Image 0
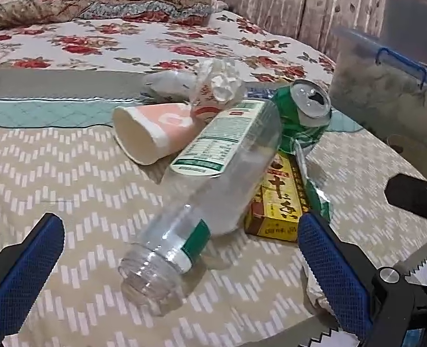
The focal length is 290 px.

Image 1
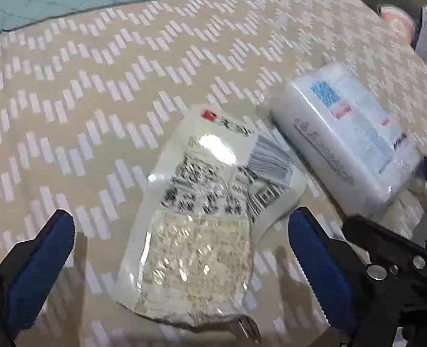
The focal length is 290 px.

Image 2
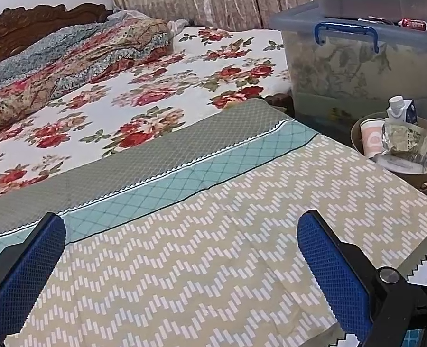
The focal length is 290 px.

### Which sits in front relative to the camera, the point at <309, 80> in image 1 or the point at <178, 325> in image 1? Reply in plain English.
Comparing the point at <309, 80> in image 1 with the point at <178, 325> in image 1, the nearer to the camera is the point at <178, 325> in image 1.

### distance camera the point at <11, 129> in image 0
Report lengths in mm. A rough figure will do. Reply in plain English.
The scene depth at the point at <11, 129> in image 0 is 276 mm.

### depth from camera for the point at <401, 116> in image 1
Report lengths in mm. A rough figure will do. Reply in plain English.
Measured from the camera, the point at <401, 116> in image 1 is 240 mm away.

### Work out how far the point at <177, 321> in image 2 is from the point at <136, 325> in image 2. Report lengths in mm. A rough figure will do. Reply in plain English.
The 3D distance between the point at <177, 321> in image 2 and the point at <136, 325> in image 2 comes to 45 mm.

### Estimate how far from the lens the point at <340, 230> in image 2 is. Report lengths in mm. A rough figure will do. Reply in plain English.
Seen from the camera, the point at <340, 230> in image 2 lies at a depth of 340 mm.

